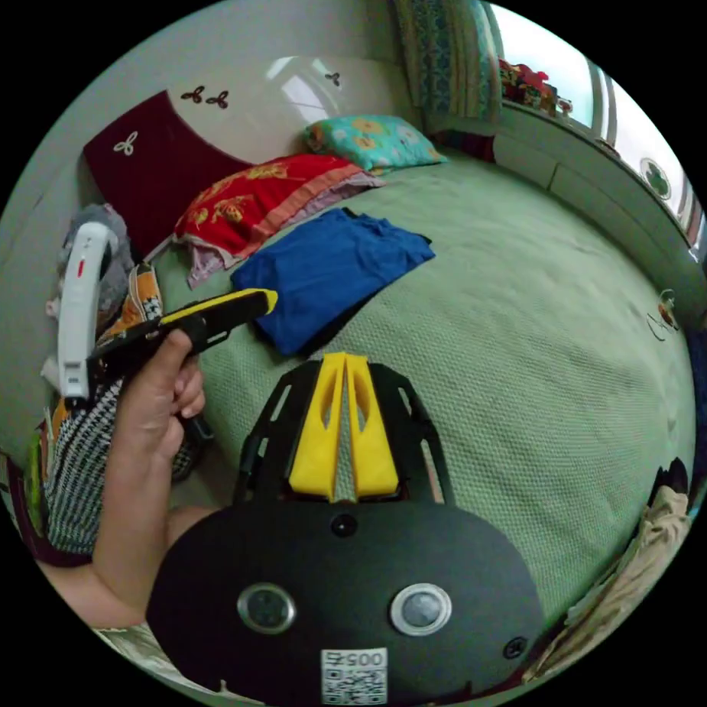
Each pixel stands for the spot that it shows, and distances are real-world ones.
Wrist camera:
Measure the straight-line distance from the spot at x=274, y=278 to the spot at x=458, y=202. Use a full sentence.
The distance of the spot at x=274, y=278 from the spot at x=458, y=202 is about 25.8 in.
Depth reading at the spot at x=267, y=177? Use a full sentence.
The range from the camera to the spot at x=267, y=177 is 20.5 in.
What's the distance from my viewpoint to the spot at x=458, y=202? Use a full sentence.
The spot at x=458, y=202 has a depth from the camera of 22.5 in.
Straight-line distance, the spot at x=251, y=243 to the spot at x=267, y=177? Use a full sentence.
The spot at x=251, y=243 and the spot at x=267, y=177 sit about 10.0 in from each other.
What distance separates the spot at x=274, y=278 from the camera? Use a full sentence.
The spot at x=274, y=278 sits 15.8 in from the camera.
